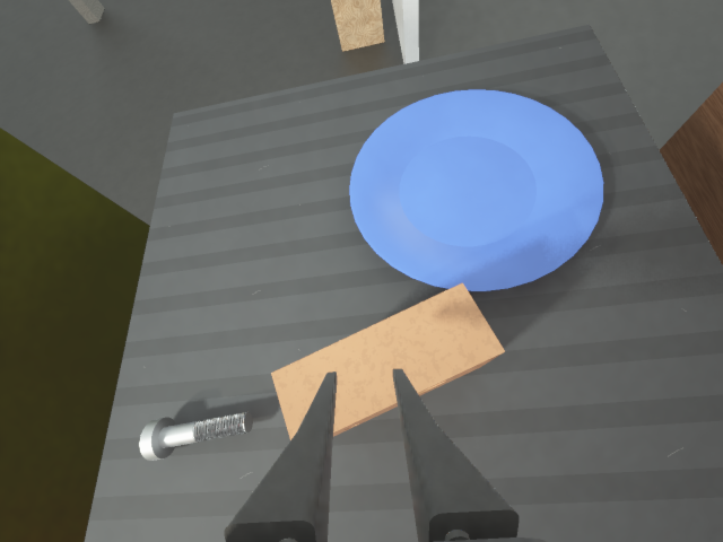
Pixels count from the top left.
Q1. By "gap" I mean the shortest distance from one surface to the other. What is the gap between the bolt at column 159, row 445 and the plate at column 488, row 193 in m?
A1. roughly 0.167 m

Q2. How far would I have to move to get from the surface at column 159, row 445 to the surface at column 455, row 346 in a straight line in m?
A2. roughly 0.244 m

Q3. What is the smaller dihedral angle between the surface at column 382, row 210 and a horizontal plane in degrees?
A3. roughly 19°

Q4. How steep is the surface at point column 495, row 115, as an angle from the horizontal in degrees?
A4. roughly 19°

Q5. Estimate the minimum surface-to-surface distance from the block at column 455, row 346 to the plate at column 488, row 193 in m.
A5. roughly 0.017 m

